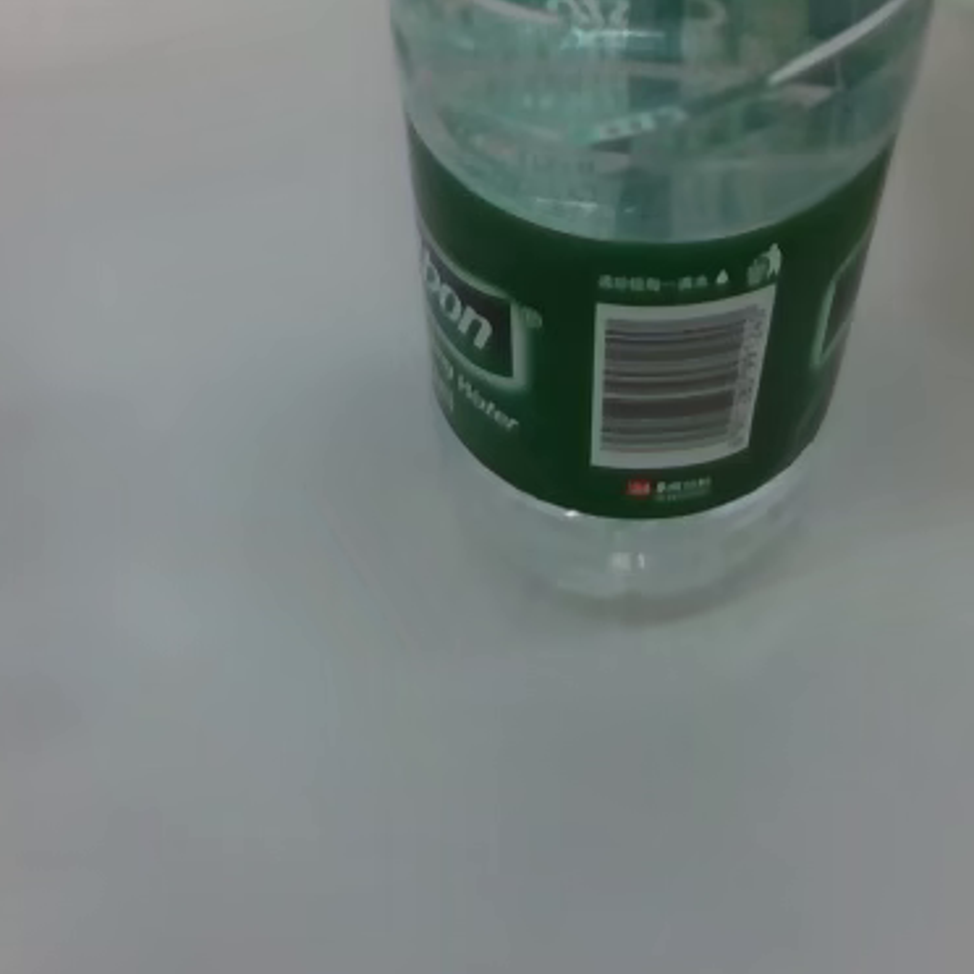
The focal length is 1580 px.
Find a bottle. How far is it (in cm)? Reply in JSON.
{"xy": [650, 163], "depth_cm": 16.6}
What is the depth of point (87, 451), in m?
0.261
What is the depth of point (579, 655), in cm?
23.8
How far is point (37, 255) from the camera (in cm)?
28.3
